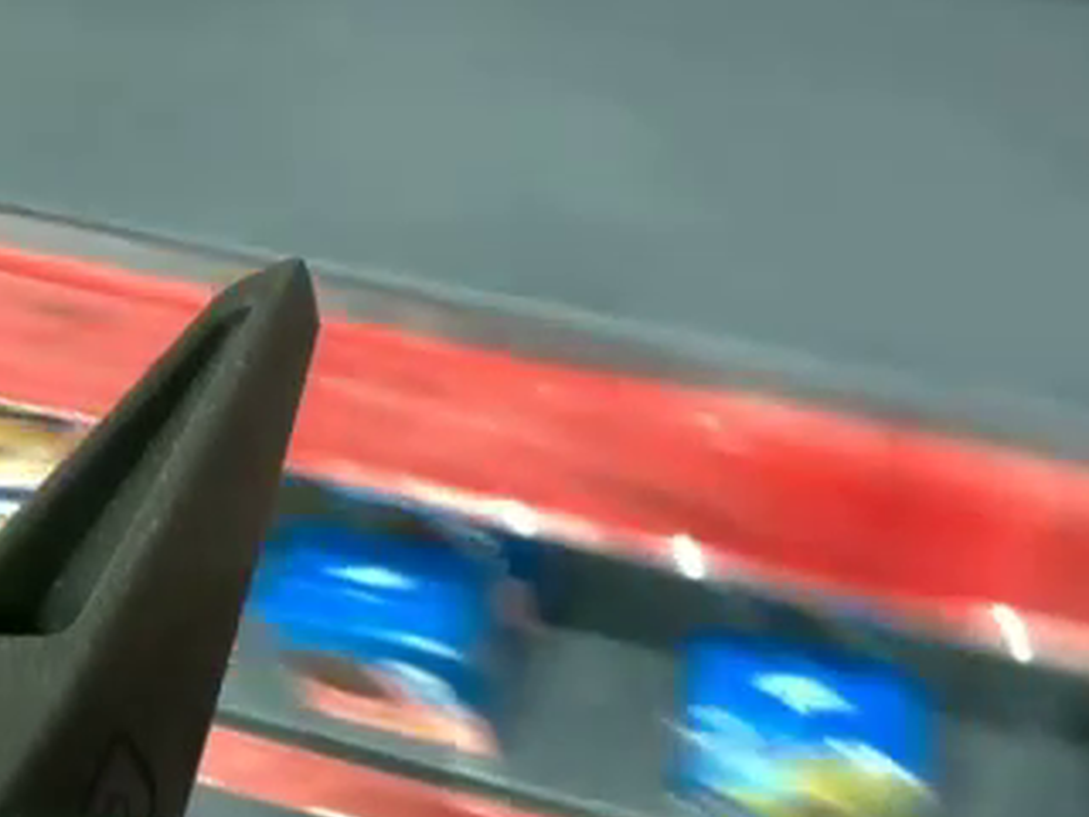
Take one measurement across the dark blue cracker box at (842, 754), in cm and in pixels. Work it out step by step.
True size ~ 9.8 cm
Edge pixels: (682, 726), (930, 770)
Size in pixels = sqrt((930 - 682)**2 + (770 - 726)**2) = 252 px
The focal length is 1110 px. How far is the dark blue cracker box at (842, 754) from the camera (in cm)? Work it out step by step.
Distance = focal length * true size / size in pixels = 1110 * 9.8 / 252 = 43.2 cm
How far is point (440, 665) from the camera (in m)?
0.45
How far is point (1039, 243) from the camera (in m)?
0.24
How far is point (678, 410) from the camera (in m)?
0.23
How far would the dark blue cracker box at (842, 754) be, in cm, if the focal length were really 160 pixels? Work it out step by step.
Distance = focal length * true size / size in pixels = 160 * 9.8 / 252 = 6.2 cm
